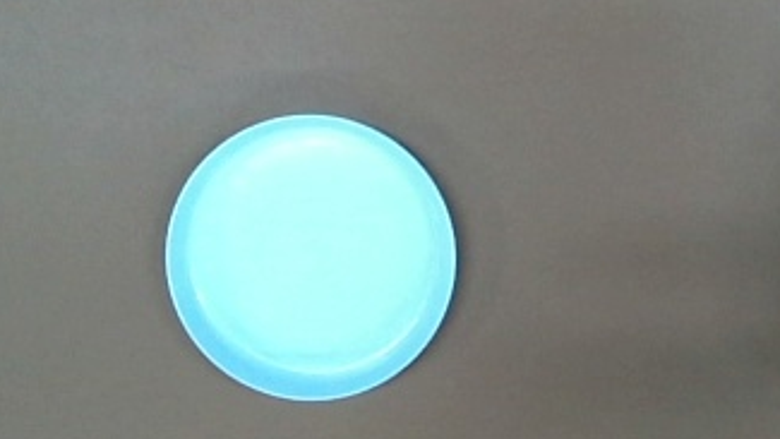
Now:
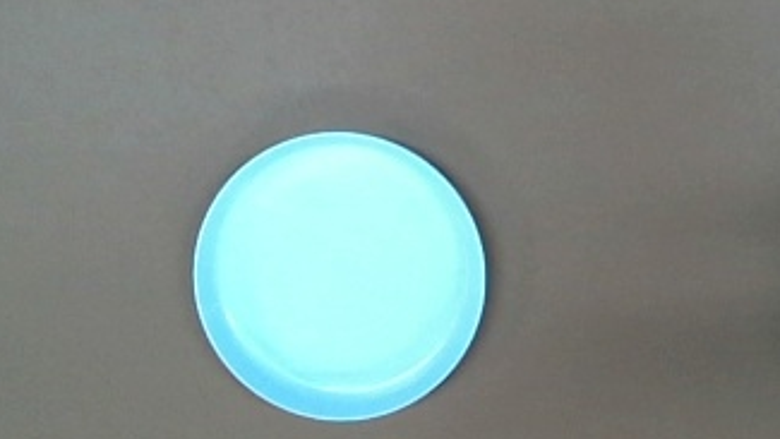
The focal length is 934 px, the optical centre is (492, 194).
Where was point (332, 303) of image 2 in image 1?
[304, 284]
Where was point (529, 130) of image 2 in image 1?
[501, 119]
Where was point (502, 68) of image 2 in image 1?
[477, 58]
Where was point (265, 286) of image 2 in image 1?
[237, 266]
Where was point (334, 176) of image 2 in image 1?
[310, 159]
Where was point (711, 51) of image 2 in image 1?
[679, 48]
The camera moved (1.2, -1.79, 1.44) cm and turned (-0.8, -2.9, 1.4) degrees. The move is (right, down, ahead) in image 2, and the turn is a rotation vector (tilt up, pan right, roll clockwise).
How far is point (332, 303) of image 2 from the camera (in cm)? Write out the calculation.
Match in image 1: (304, 284)
Lens distortion: small
Without the rotation = (304, 284) rotated by (0.8, 2.9, -1.4) degrees = (355, 274)
Disparity in y = 274 - 303 = -29 px
Pixels from centre = 274 - 194 = 80 px
Depth = (focal length * move down - pixels from centre * move ahead) / disparity = (934 * (-1.79) - 80 * 1.44) / (-29) = (-1671.86 - 115.2) / (-29) = -1787.06 / (-29) = 61.6 cm
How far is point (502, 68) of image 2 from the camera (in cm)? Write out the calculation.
Match in image 1: (477, 58)
Lens distortion: small
Without the rotation = (477, 58) rotated by (0.8, 2.9, -1.4) degrees = (521, 44)
Disparity in y = 44 - 68 = -24 px
Pixels from centre = 44 - 194 = -150 px
Depth = (focal length * move down - pixels from centre * move ahead) / disparity = (934 * (-1.79) - (-150) * 1.44) / (-24) = (-1671.86 - (-216)) / (-24) = -1455.86 / (-24) = 60.7 cm
